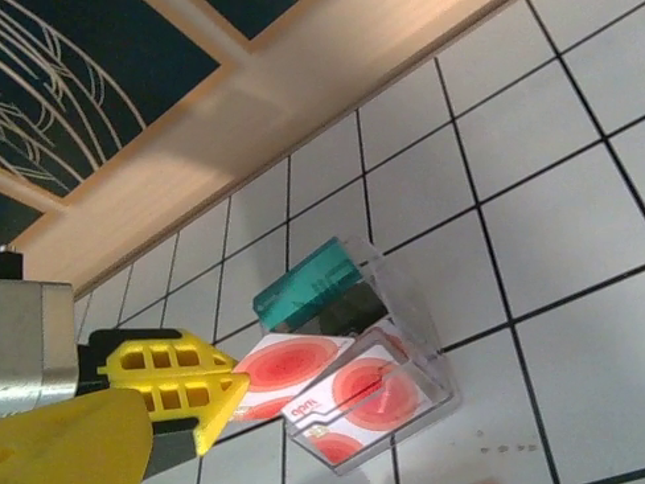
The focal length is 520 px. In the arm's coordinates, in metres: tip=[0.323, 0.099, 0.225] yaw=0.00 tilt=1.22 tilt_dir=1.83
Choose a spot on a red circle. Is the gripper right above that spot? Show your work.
Red circle: pixel (381, 394)
Where the gripper would land: below the image
Offset right in the image ≈ -0.144 m
Offset up in the image ≈ 0.090 m
Image right, in the arm's axes = (cos(yaw), sin(yaw)) = (cos(0.00), sin(0.00)) = (1.000, 0.000)
Image up, in the arm's axes = (-sin(yaw), cos(yaw)) = (0.000, 1.000)
Move = offset right × image right + offset up × image up = -0.144 × (1.000, 0.000) + 0.090 × (0.000, 1.000) = (-0.144, 0.090) m
New position = tip + move = (0.323, 0.099) + (-0.144, 0.090) = (0.179, 0.189) m
Length of the move = √((-0.144)² + 0.090²) = 0.170 m
Lined up (within 0.02 m)? 0.170 ≥ 0.02, so no
